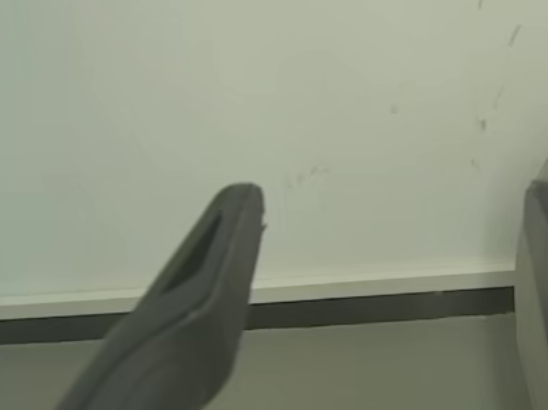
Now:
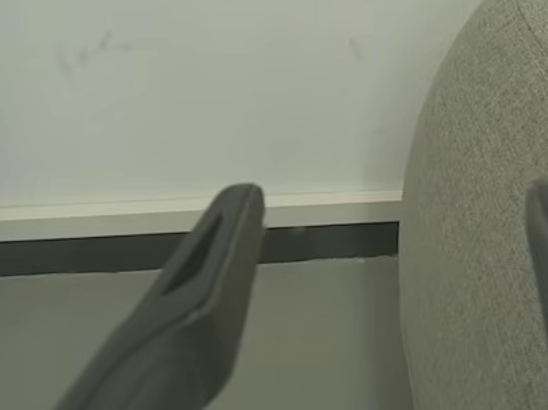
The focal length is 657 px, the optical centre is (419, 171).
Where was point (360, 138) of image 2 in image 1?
[479, 226]
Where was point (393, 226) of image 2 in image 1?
[509, 290]
